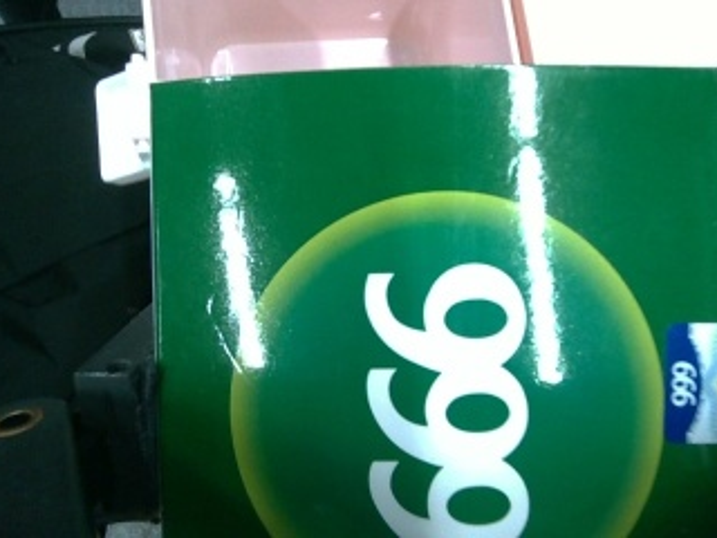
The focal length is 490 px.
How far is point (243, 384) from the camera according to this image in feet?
0.218

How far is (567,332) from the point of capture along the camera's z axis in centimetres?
6.4

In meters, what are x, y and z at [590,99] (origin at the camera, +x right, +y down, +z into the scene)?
(0.031, -0.022, 0.063)

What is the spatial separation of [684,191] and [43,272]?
351 millimetres

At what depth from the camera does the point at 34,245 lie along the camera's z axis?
318mm

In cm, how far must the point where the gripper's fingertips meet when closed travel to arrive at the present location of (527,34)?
18.5

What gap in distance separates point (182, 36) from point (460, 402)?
0.267 meters

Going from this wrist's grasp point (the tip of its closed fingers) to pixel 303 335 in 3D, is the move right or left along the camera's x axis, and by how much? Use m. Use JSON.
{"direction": "left", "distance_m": 0.020}

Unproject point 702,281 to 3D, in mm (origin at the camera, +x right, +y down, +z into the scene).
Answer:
(47, 2, 64)

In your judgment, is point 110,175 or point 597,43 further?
point 597,43

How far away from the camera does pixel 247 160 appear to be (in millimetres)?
66

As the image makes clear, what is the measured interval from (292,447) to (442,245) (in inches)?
1.33

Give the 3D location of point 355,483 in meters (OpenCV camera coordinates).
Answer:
(0.000, 0.029, 0.065)

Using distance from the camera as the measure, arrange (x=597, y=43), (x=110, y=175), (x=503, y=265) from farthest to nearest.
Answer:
(x=597, y=43) → (x=110, y=175) → (x=503, y=265)

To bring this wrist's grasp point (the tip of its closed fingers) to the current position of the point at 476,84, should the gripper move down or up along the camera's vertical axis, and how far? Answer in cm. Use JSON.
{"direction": "up", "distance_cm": 3.0}

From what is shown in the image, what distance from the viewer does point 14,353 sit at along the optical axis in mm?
301

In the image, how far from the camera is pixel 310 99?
0.065 meters

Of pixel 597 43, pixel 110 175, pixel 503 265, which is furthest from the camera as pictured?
pixel 597 43

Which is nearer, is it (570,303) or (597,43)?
(570,303)

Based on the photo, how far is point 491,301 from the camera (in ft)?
0.209

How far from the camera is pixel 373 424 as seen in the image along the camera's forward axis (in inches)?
2.55

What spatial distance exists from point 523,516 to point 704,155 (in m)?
0.055

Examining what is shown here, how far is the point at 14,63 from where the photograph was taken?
34.1 centimetres

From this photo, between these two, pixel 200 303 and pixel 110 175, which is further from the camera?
pixel 110 175

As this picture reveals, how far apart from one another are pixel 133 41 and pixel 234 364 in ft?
1.241

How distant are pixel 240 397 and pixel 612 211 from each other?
5.6cm

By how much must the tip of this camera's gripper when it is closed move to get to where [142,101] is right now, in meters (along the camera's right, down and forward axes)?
(-0.101, -0.075, 0.089)
